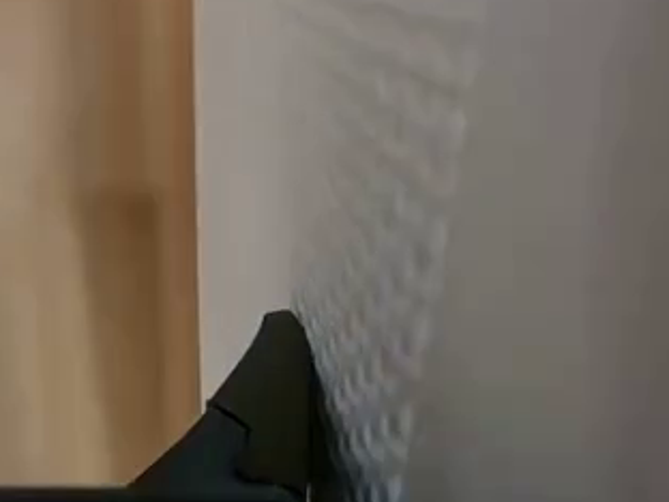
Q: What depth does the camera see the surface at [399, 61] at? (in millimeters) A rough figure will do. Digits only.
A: 75
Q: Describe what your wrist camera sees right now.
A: A strip of light brown, wood-like surface runs down the left side, next to a plain pale surface. A whitish, bumpy-textured band runs down the middle, with a smooth grey area to its right. A dark, pointed shape that looks like part of the gripper reaches up from the bottom edge.
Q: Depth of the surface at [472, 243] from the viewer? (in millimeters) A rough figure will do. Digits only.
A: 64
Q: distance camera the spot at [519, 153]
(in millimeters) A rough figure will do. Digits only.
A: 58
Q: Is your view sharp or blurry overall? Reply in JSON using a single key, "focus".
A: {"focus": "blurry"}
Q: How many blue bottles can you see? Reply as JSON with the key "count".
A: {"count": 0}
